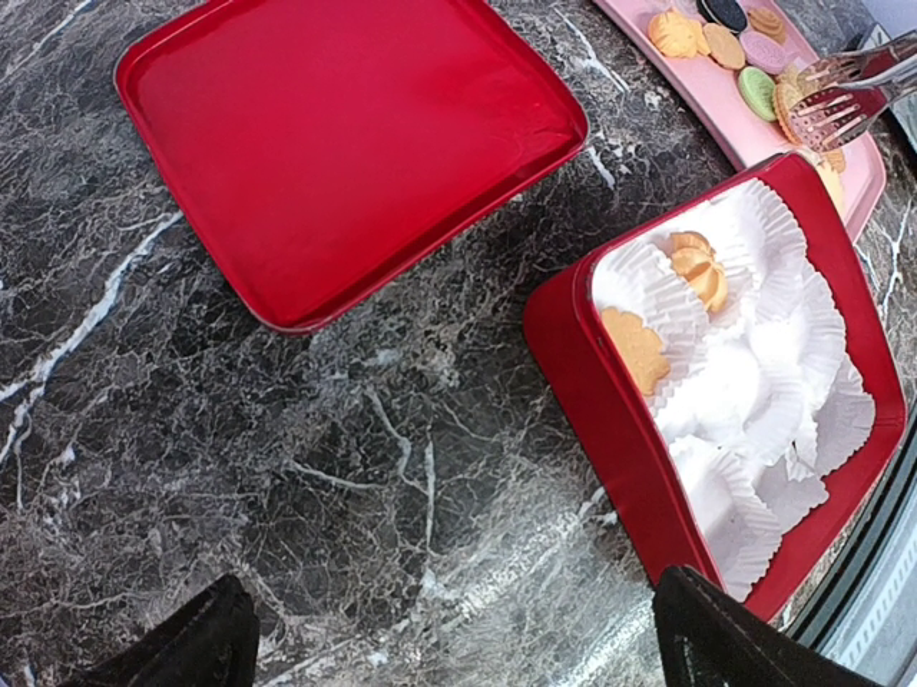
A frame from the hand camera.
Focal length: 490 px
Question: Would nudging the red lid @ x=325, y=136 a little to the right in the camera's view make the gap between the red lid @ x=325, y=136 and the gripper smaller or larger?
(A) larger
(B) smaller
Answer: (B) smaller

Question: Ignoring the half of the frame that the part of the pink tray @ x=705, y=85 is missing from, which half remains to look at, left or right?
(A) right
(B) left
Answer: (A) right

